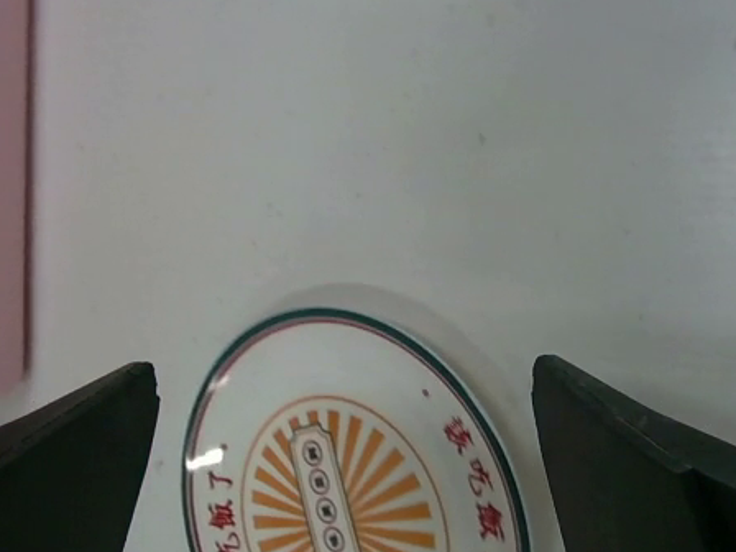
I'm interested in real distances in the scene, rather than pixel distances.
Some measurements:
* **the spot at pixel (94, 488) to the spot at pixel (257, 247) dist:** 21 cm.
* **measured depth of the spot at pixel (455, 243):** 25 cm.
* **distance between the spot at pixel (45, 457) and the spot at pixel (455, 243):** 18 cm.
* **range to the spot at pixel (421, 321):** 26 cm.
